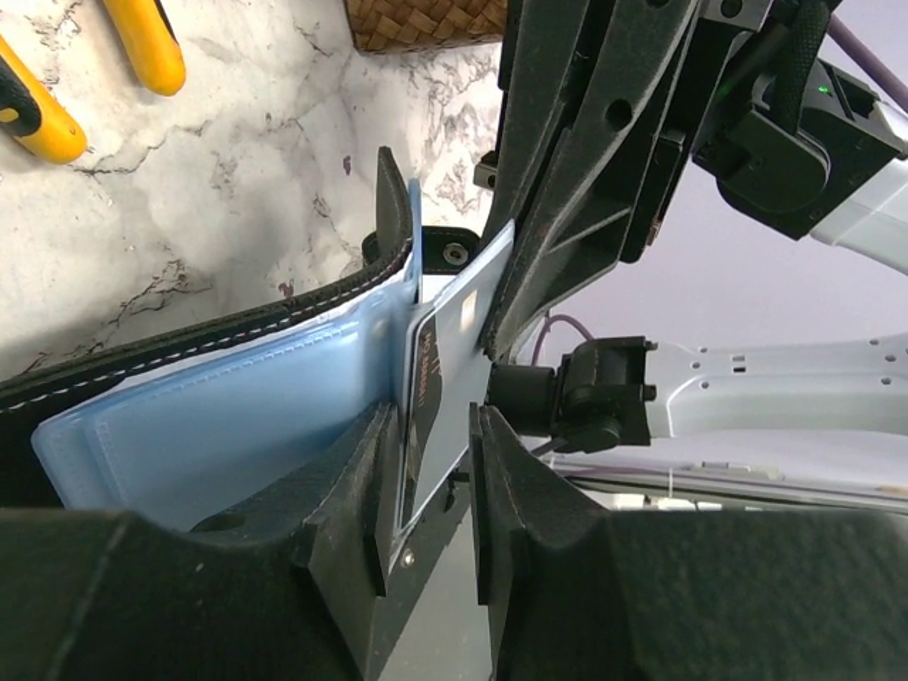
Which is closer to your fingertips, the wicker basket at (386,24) or the grey credit card?
Answer:
The grey credit card is closer.
which way to nudge the arm for the yellow-handled pliers, left or right
Answer:
Should be left.
I want to know how far the yellow-handled pliers is from the camera.
Answer:
I'd say 4.8 inches.
